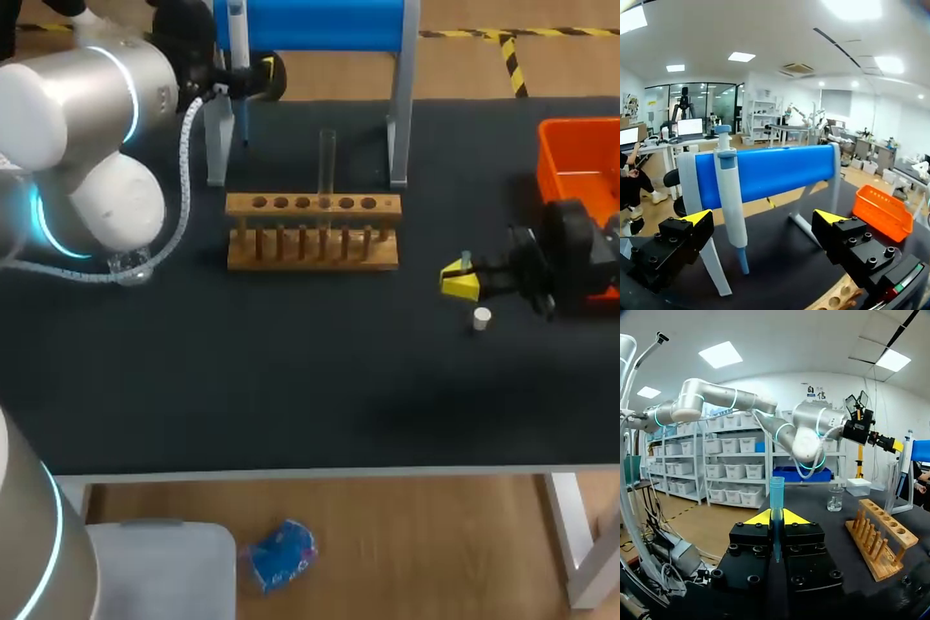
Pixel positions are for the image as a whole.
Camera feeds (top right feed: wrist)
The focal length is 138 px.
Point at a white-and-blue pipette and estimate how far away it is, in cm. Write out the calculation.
Pixel: (731, 199)
Opposite edges: (720, 201), (741, 198)
Span in the image = sqrt((741 - 720)^2 + (201 - 198)^2) = 21 px
Actual span: about 2.3 cm
Distance from the camera = focal length * actual span / span in the image = 138 * 2.3 / 21 = 15.1 cm
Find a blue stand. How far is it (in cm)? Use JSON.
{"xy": [768, 171], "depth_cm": 19.2}
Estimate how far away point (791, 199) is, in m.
1.81
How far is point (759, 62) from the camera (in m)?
3.20
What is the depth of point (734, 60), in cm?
305.3
